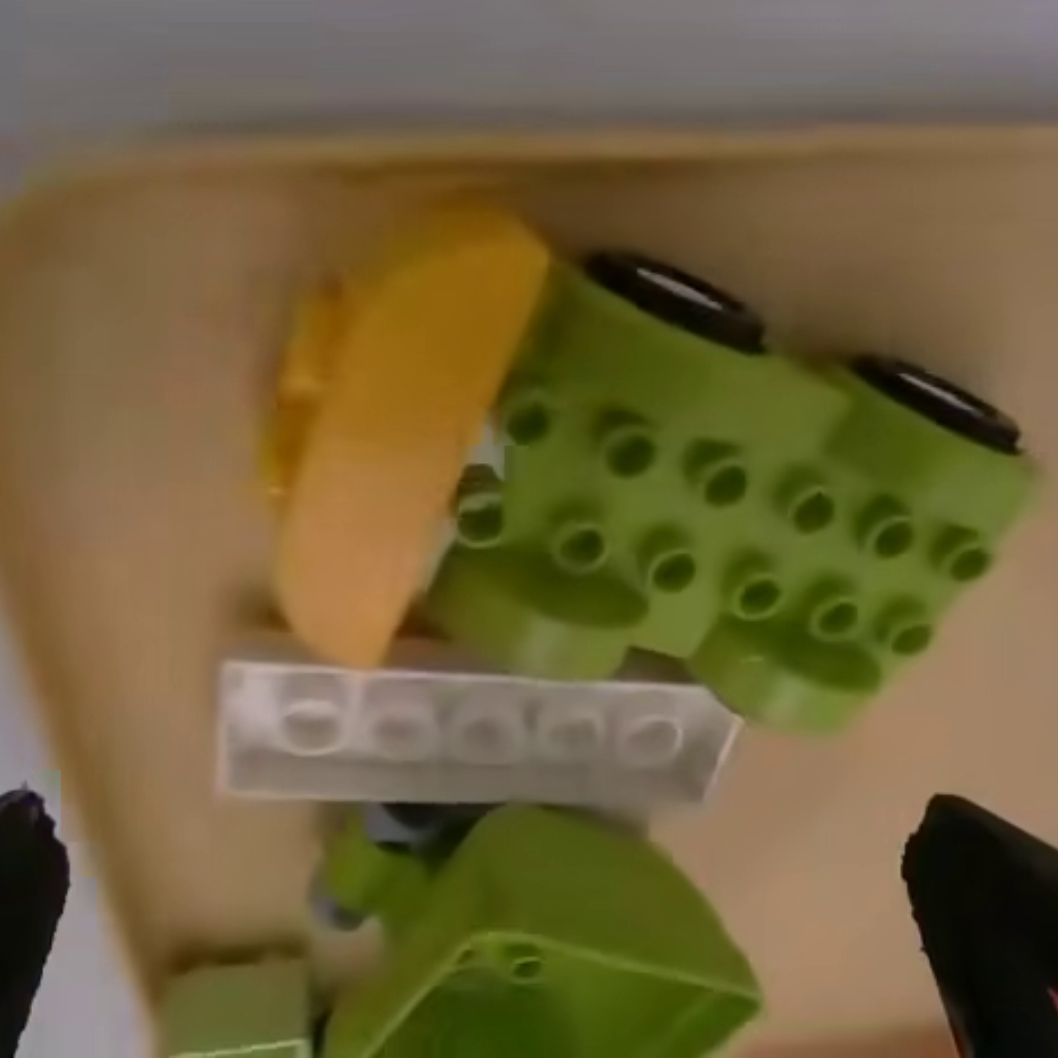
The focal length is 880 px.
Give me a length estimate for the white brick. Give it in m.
Around 0.098 metres long.

